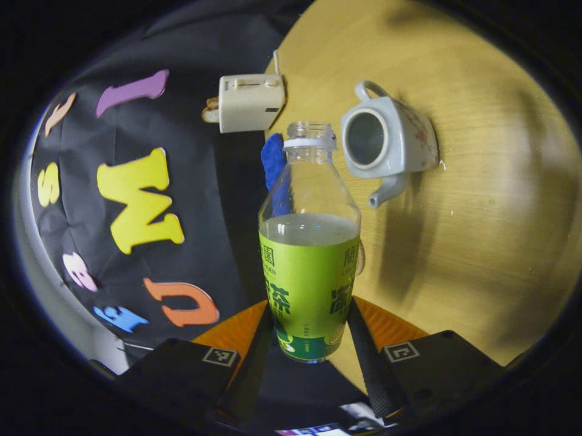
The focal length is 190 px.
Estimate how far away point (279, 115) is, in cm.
42.1
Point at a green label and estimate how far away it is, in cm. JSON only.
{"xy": [307, 271], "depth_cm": 9.2}
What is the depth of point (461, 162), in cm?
10.4
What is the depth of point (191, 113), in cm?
44.2
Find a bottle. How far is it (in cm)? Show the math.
Position in the image: (310, 212)
Opposite edges: (260, 242), (358, 242)
Size in pixels = 358 - 260 = 98 px
True size ~ 5.1 cm
Depth = focal length * true size / size in pixels = 190 * 5.1 / 98 = 9.9 cm
